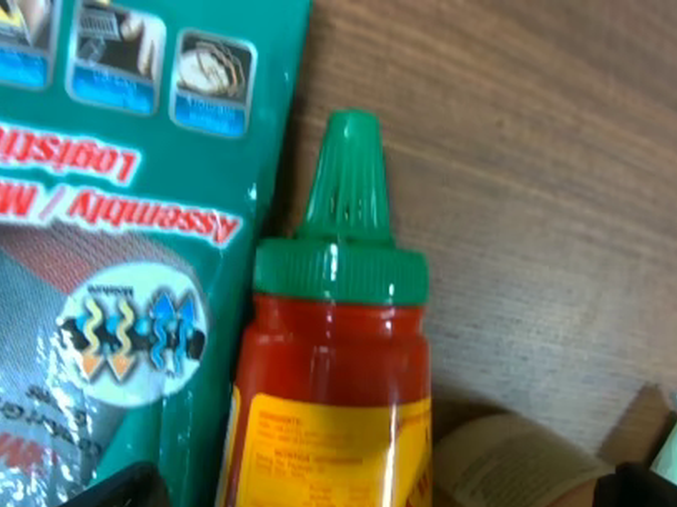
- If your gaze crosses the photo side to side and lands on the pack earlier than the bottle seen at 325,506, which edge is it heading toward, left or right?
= right
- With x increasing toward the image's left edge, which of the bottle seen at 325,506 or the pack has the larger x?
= the pack
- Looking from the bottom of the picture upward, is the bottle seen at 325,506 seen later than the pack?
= no
